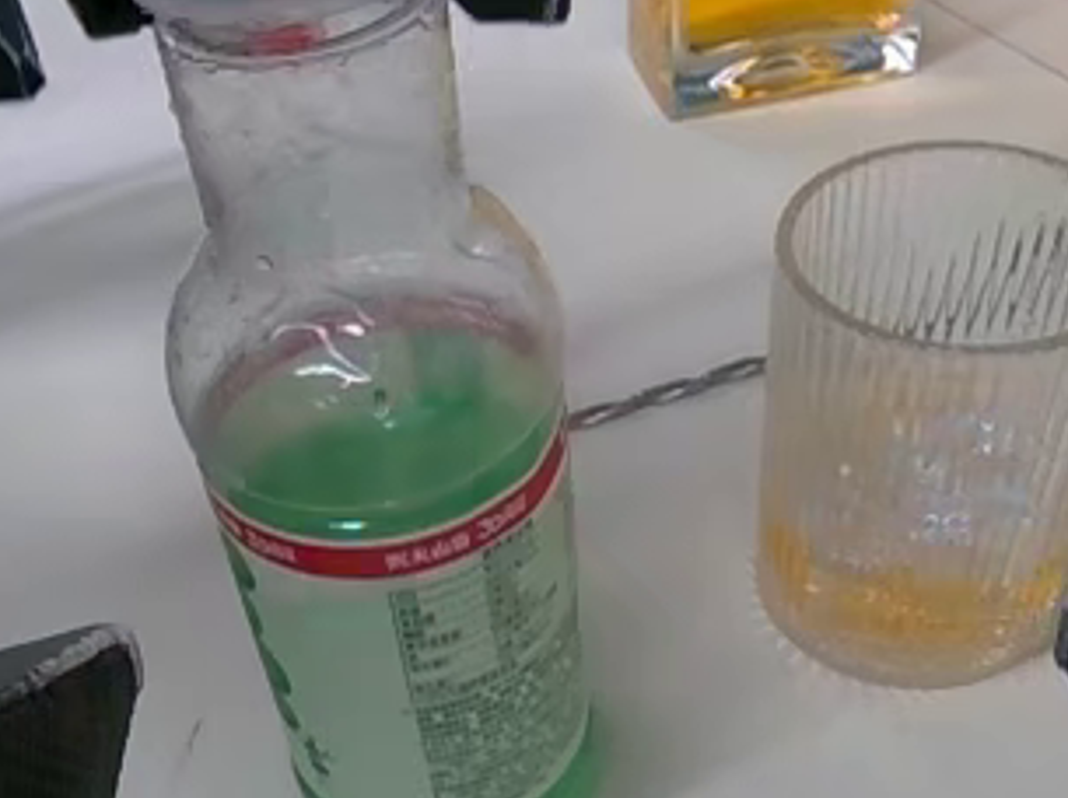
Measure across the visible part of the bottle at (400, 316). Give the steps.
True span ≈ 5.7 cm
Endpoints: (166, 347), (555, 296)
Span in the image = √((555 − 166)² + (347 − 296)²) = 392 px
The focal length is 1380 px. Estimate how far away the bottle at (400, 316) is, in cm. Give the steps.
Depth = focal length × true span / span in the image = 1380 × 5.7 / 392 = 20.1 cm
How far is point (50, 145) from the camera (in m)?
0.481
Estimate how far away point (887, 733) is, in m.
0.289
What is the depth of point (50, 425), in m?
0.376
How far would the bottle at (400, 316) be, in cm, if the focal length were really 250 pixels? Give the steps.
Depth = focal length × true span / span in the image = 250 × 5.7 / 392 = 3.6 cm
